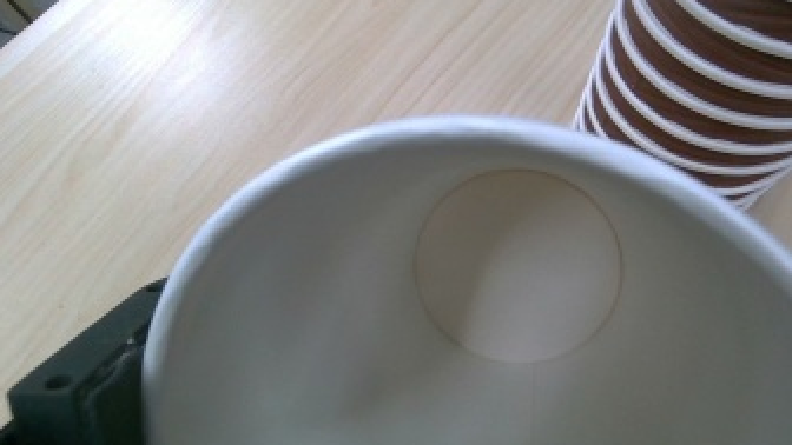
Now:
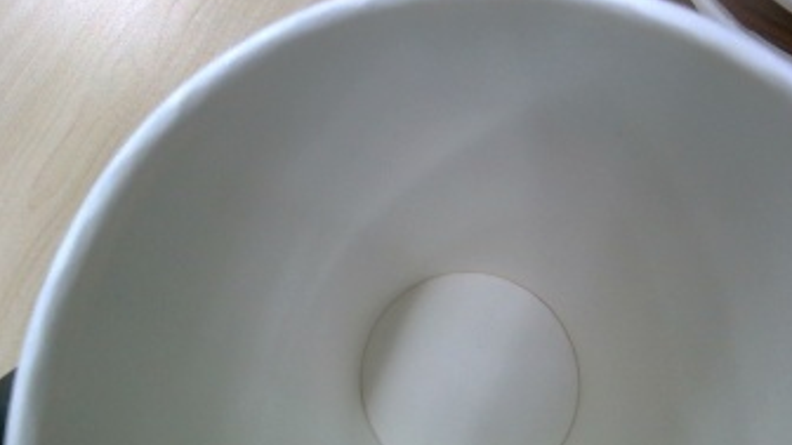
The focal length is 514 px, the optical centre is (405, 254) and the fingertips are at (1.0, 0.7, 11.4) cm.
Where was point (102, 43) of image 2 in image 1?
[200, 140]
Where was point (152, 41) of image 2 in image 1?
[234, 138]
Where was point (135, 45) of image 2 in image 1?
[224, 140]
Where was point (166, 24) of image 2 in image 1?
[243, 130]
